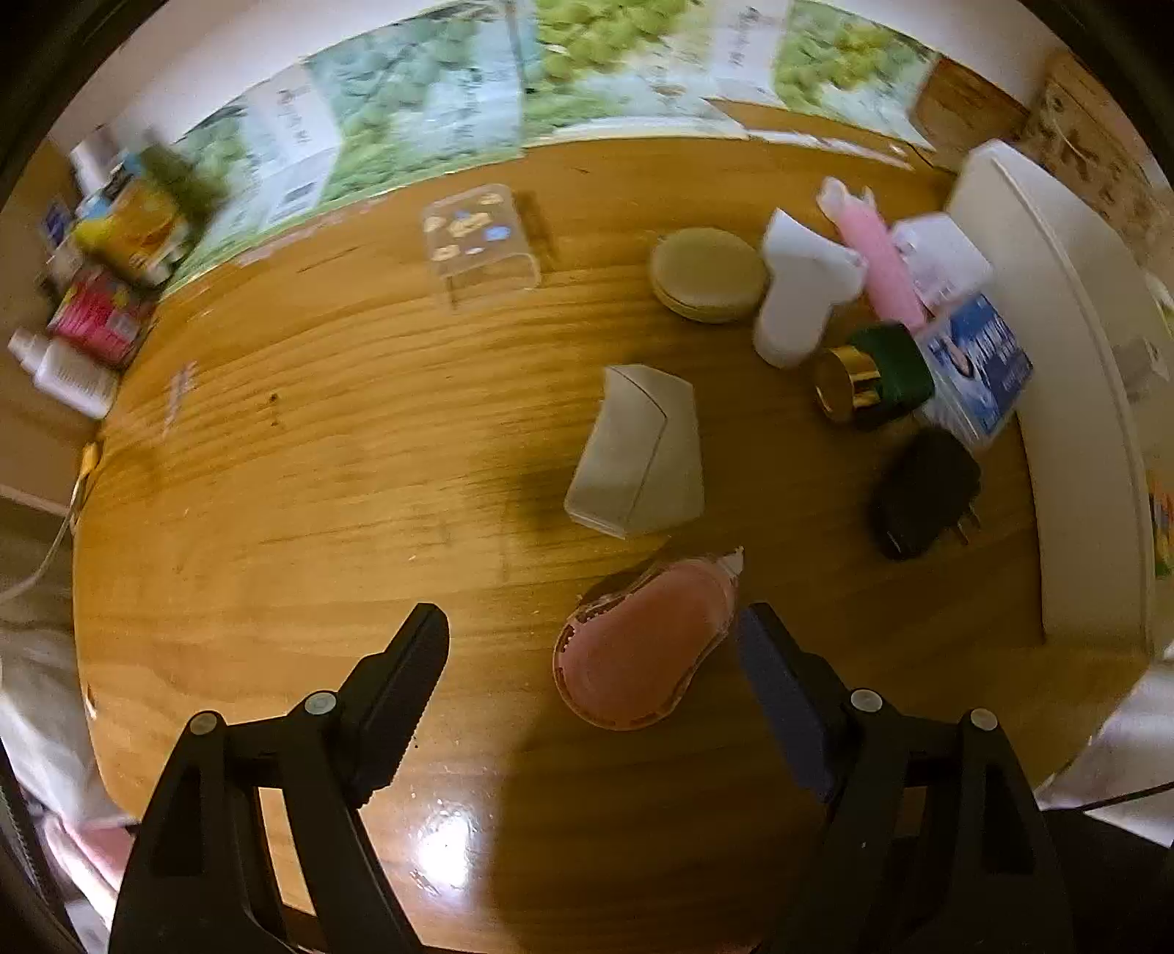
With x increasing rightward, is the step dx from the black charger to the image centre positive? No
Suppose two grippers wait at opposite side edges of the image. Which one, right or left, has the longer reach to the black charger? Left
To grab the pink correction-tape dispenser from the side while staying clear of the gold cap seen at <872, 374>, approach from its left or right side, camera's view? Left
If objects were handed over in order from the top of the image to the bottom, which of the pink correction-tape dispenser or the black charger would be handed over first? The black charger
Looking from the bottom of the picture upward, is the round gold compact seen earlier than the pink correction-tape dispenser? No
